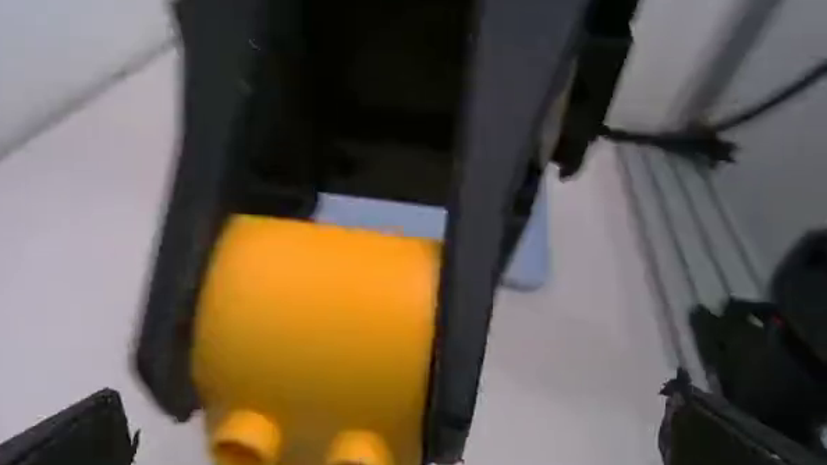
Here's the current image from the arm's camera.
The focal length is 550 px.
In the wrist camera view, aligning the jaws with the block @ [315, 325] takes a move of zero inches to the left and one inch up.
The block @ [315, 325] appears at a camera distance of three inches.
